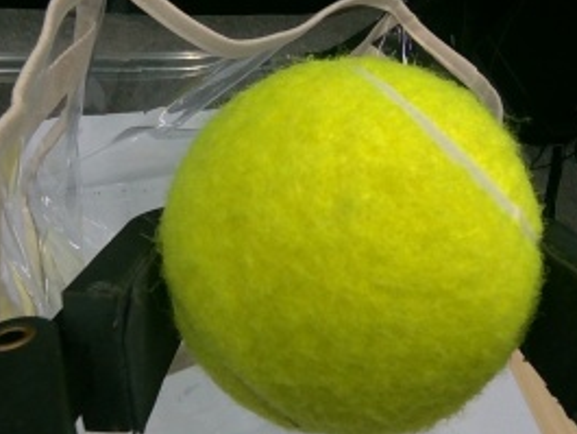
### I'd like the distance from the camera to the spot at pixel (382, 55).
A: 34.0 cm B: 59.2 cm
A: 34.0 cm

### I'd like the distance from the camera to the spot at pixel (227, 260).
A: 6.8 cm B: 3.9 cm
A: 6.8 cm

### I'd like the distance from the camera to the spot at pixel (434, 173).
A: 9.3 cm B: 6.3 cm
B: 6.3 cm

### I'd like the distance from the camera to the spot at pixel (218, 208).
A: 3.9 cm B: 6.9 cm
B: 6.9 cm

